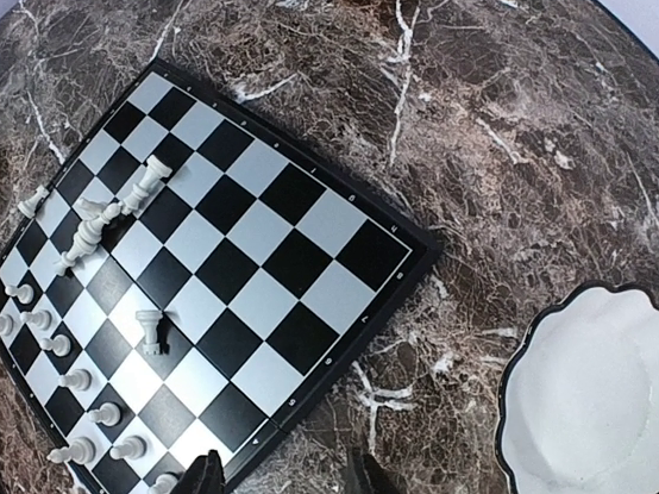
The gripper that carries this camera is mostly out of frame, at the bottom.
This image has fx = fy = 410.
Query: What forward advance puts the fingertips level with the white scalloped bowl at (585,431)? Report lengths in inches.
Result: 2.5 in forward.
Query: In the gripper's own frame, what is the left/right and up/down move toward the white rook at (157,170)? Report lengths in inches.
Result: Go 3.4 in left and 1.3 in up.
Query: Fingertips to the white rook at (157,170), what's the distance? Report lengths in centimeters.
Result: 22.3 cm from the fingertips.
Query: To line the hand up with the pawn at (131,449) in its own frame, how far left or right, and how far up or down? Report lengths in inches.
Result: You'd move 3.9 in left and 4.7 in down.
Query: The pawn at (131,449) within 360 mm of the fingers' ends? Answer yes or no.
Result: yes
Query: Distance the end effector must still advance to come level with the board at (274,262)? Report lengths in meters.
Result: About 0.161 m, forward only.
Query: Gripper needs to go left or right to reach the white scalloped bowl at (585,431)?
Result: I'm going with right.
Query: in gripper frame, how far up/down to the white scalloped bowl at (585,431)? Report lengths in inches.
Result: You'd move 3.3 in down.
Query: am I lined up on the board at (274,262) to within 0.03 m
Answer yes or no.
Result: yes
